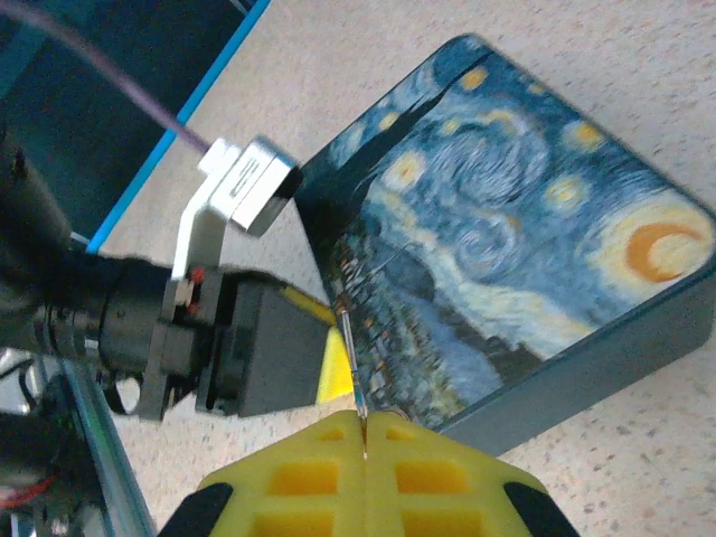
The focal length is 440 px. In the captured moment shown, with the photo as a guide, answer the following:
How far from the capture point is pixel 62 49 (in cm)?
56.7

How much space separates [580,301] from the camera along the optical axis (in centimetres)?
13.8

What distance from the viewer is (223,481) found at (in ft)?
0.212

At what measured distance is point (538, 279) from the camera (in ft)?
0.487

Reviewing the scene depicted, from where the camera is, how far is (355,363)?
0.585ft

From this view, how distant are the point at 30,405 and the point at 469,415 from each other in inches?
20.71

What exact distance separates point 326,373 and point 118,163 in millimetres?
616

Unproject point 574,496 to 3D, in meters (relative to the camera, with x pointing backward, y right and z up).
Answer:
(-0.180, 0.089, -0.093)

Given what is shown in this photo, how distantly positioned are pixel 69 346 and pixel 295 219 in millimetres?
201

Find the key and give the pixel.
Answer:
(351, 358)

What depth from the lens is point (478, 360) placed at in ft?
0.489

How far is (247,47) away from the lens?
60.3cm

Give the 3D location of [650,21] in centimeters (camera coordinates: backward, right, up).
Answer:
(-25.3, 17.0, 14.7)

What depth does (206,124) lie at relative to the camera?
1.869 ft

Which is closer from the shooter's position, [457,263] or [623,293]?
[623,293]

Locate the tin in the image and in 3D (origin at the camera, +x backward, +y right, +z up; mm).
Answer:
[515, 246], at (-158, 56, 10)

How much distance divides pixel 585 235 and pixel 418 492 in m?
0.109

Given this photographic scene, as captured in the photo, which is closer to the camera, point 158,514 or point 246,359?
point 246,359
